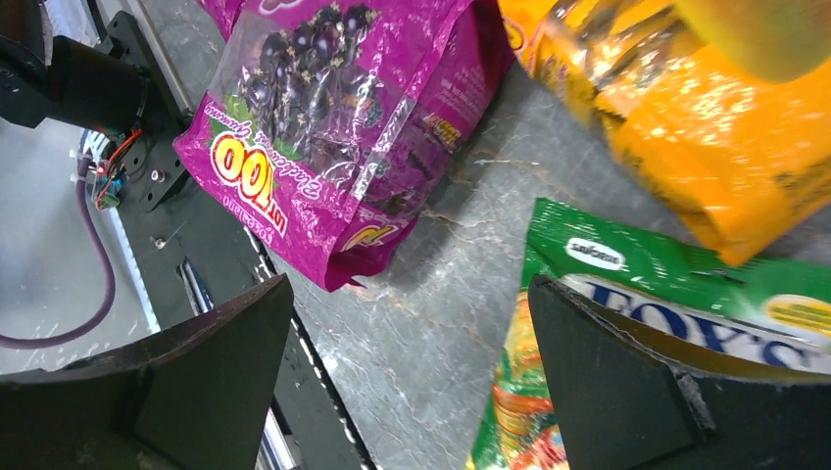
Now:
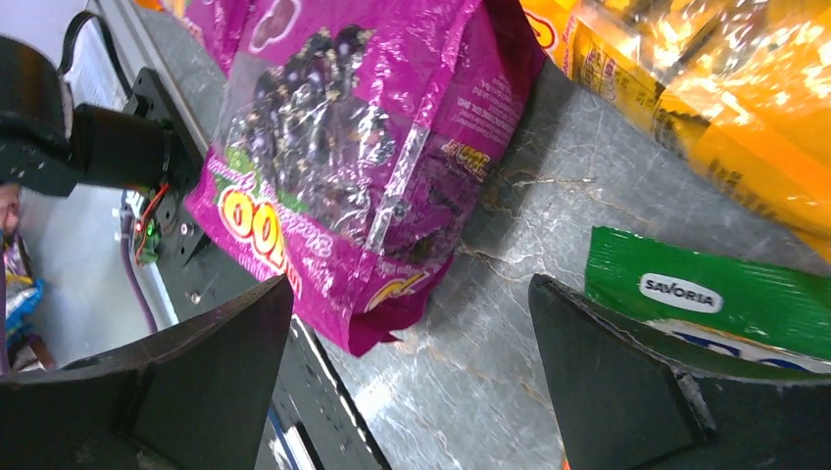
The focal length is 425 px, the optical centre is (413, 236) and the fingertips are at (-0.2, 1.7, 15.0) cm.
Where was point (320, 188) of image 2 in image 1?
[315, 140]
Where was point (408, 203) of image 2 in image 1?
[389, 162]
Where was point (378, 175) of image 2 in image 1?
[369, 134]
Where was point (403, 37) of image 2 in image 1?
[403, 22]
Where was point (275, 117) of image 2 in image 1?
[281, 73]
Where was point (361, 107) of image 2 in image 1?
[360, 74]
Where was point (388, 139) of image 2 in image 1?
[378, 107]
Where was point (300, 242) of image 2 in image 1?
[291, 185]
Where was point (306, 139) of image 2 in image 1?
[308, 96]
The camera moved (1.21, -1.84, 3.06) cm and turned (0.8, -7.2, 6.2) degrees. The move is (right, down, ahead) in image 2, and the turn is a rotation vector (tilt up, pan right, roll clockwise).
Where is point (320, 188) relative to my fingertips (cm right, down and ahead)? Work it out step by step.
Match in image 1: (315, 140)
Lens distortion: small
Without the rotation = (315, 140) rotated by (-0.8, 7.2, -6.2) degrees = (361, 156)
Parallax in x = 361 − 320 = 41 px
Pixels from centre = 361 − 413 = -52 px
Depth = (focal length × move right − pixels from centre × move ahead) ÷ parallax = (425 × 1.21 − (-52) × 3.06) ÷ 41 = (514.25 − (-159.12)) ÷ 41 = 673.37 ÷ 41 = 16.4 cm
Right of the camera = (x − centre x) × depth ÷ focal length = (320 − 413) × 16.4 ÷ 425 = -3.6 cm
Down from the camera = (y − centre y) × depth ÷ focal length = (188 − 236) × 16.4 ÷ 425 = -1.9 cm
From the fingertips = (right, down, depth) − fingertips = (-3.6, -1.9, 16.4) − (-0.2, 1.7, 15.0) = (-3.4, -3.6, 1.4) cm
Would closing now pinch that exact spot? no
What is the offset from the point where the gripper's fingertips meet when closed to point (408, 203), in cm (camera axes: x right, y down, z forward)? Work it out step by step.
Match in image 1: (389, 162)
Lens distortion: small
Without the rotation = (389, 162) rotated by (-0.8, 7.2, -6.2) degrees = (435, 168)
Parallax in y = 168 − 203 = -35 px
Pixels from centre = 168 − 236 = -68 px
Depth = (focal length × move down − pixels from centre × move ahead) ÷ parallax = (425 × (-1.84) − (-68) × 3.06) ÷ (-35) = (-782 − (-208.08)) ÷ (-35) = -573.92 ÷ (-35) = 16.4 cm
Right of the camera = (x − centre x) × depth ÷ focal length = (408 − 413) × 16.4 ÷ 425 = -0.2 cm
Down from the camera = (y − centre y) × depth ÷ focal length = (203 − 236) × 16.4 ÷ 425 = -1.3 cm
From the fingertips = (right, down, depth) − fingertips = (-0.2, -1.3, 16.4) − (-0.2, 1.7, 15.0) = (0.0, -3.0, 1.4) cm
Would closing now pinch that exact spot? no
